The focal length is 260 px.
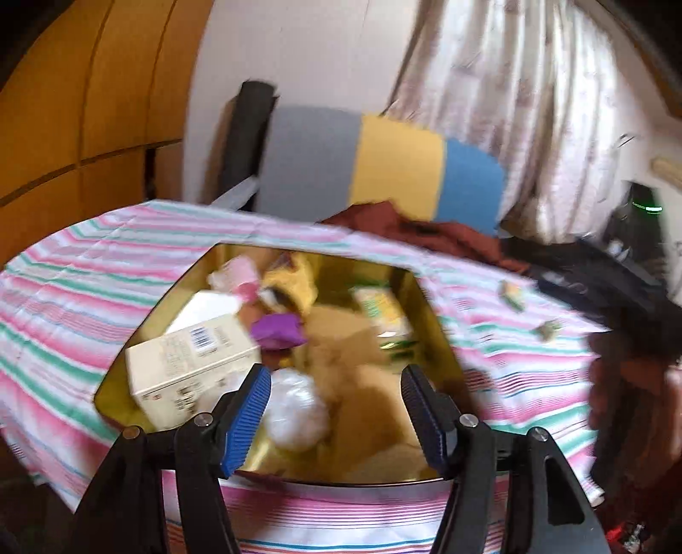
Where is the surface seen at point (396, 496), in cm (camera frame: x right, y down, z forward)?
(3.7, 12.0, 12.2)

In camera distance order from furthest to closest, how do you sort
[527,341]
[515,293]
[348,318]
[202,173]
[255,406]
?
[202,173], [515,293], [527,341], [348,318], [255,406]

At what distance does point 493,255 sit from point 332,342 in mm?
710

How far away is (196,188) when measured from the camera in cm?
120.7

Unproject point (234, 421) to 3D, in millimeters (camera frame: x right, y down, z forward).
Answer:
(-32, 39, 73)

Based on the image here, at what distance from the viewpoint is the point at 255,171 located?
101.8cm

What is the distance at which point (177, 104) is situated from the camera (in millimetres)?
814

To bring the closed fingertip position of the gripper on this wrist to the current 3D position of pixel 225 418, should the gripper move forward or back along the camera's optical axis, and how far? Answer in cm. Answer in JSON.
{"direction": "back", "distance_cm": 5.7}

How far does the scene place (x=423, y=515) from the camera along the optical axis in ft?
0.433

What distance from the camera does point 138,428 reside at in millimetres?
61

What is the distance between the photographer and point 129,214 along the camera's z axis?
1.568ft

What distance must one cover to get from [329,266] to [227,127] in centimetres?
120.1

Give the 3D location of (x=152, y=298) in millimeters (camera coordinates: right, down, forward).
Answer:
(-233, 1, 277)

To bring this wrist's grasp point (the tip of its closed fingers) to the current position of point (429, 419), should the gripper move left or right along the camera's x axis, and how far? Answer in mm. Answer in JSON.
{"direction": "right", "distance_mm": 31}

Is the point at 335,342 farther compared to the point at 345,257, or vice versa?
the point at 345,257

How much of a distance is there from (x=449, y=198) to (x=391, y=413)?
112.1cm

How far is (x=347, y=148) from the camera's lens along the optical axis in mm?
924

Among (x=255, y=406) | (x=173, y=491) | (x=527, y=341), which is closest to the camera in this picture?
(x=255, y=406)

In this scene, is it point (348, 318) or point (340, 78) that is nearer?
point (348, 318)

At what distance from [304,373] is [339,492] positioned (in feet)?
0.319

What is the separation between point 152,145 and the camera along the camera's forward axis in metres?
0.763

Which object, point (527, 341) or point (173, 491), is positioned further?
point (527, 341)

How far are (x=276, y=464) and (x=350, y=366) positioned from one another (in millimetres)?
91

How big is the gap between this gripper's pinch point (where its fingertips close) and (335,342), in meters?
0.068

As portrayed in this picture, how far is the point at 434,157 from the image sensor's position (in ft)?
3.119

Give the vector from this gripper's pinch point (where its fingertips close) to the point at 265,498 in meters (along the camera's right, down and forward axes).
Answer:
(-0.047, 0.100, 0.004)

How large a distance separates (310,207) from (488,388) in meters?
0.936
